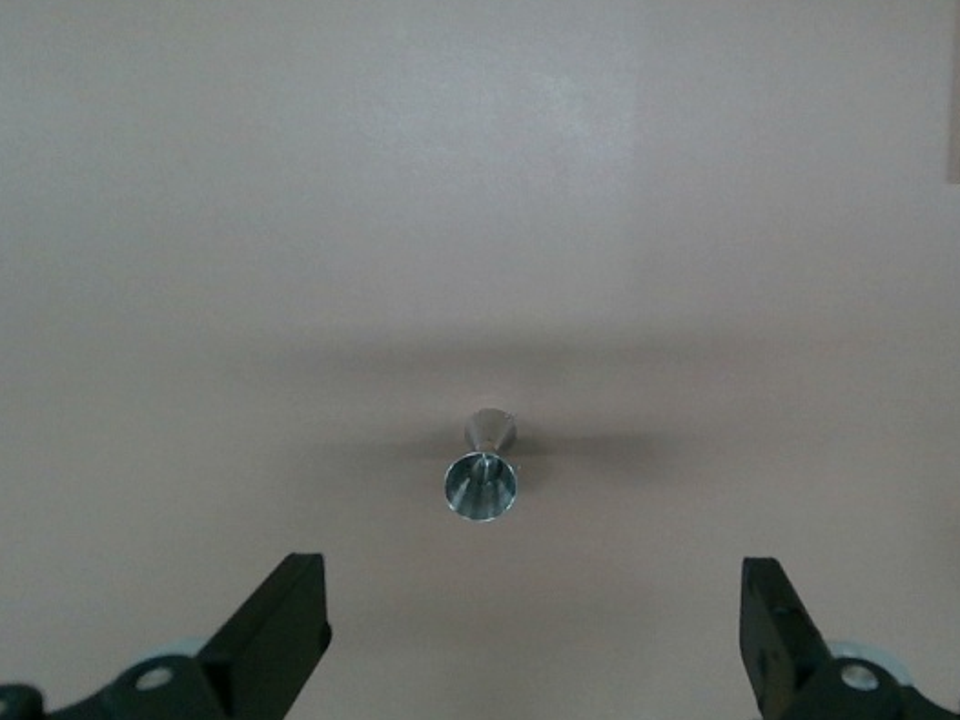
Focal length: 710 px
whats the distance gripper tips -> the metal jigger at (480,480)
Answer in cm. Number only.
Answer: 31.7
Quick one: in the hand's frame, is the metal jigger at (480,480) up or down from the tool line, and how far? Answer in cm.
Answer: down 8.4
